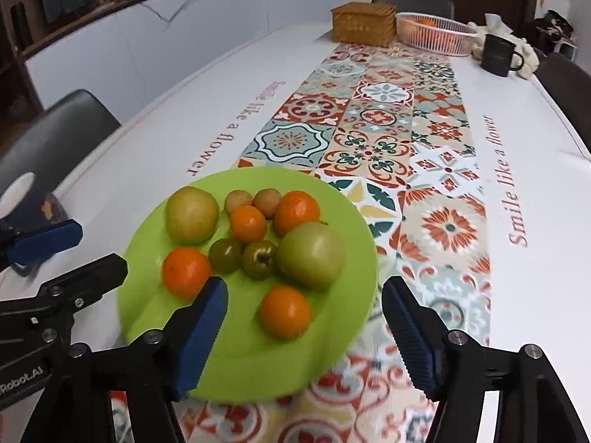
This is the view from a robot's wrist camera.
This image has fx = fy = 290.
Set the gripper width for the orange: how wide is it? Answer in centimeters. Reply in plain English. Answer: Looks like 3.5 centimetres.
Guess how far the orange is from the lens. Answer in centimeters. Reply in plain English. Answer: The depth is 17.0 centimetres.
